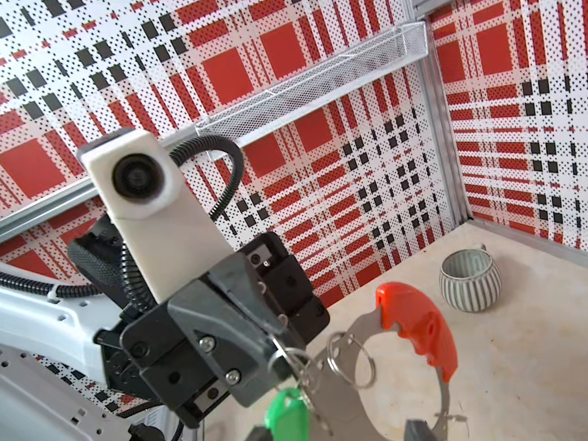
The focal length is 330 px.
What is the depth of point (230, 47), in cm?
59.9
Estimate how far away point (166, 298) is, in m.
0.174
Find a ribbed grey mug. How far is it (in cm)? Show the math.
Location: (471, 283)
Edge pixels: (461, 249), (477, 311)
Size in pixels = sqrt((477 - 461)^2 + (311 - 249)^2) = 64 px
Actual size: about 10.9 cm
Depth = focal length * actual size / size in pixels = 330 * 10.9 / 64 = 56.2 cm
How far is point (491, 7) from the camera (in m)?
0.552
